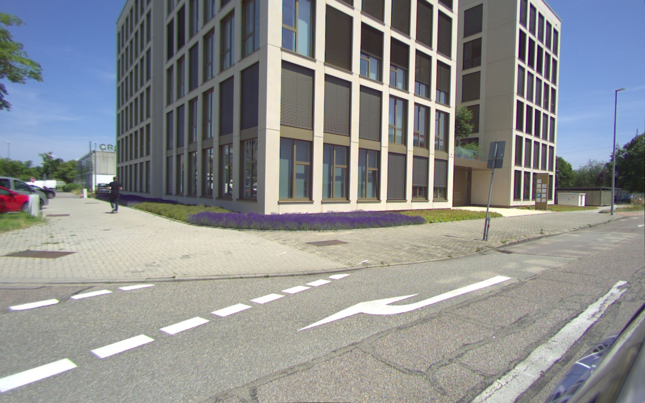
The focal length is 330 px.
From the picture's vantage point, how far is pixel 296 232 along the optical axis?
38.6ft

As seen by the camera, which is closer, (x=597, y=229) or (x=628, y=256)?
(x=628, y=256)

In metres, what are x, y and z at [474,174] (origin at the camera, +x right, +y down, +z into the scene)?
(17.19, -2.51, 36.75)

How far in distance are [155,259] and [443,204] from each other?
22.2 m

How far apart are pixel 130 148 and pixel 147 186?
988 centimetres

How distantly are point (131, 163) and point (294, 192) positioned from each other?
1171 inches

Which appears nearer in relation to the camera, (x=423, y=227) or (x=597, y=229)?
(x=423, y=227)

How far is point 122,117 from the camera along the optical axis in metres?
43.8

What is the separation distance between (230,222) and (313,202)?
229 inches

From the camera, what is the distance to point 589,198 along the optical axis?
49.3 meters

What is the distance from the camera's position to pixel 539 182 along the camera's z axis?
108ft

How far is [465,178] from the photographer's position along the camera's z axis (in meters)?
35.8

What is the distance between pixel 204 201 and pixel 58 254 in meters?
13.4

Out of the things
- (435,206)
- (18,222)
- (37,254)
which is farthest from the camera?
(435,206)

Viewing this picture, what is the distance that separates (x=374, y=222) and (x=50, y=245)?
10749mm

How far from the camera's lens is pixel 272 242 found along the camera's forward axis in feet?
31.7

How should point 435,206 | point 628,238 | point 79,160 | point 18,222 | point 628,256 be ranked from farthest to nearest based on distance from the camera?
point 79,160
point 435,206
point 628,238
point 18,222
point 628,256

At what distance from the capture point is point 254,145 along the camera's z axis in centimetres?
1723

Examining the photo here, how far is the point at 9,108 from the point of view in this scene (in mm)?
12628

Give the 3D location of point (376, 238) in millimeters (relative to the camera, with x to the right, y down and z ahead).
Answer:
(1982, 1326, 11356)

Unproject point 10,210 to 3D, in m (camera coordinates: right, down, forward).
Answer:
(-14.71, 0.61, 15.94)

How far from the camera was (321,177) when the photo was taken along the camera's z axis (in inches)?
688

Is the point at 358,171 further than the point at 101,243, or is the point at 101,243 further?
the point at 358,171
